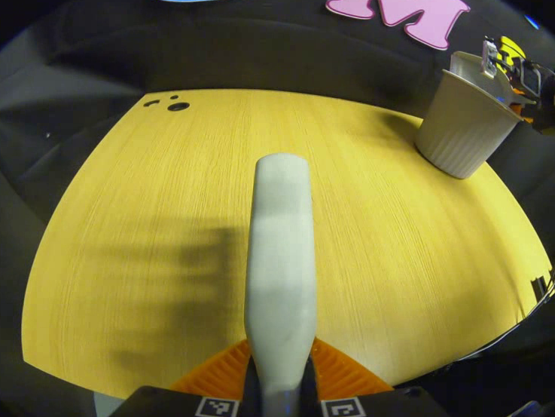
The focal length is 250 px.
Camera-to-point at [181, 194] range in cm?
Answer: approx. 32.3 cm
Would the desktop @ [157, 203] be more than 16 cm from the camera in this shot? Write 1 for yes and 0 for no.
Answer: 1
How much more distant than the broom @ [280, 256] is the point at [367, 74] in cm?
Answer: approx. 41.5 cm
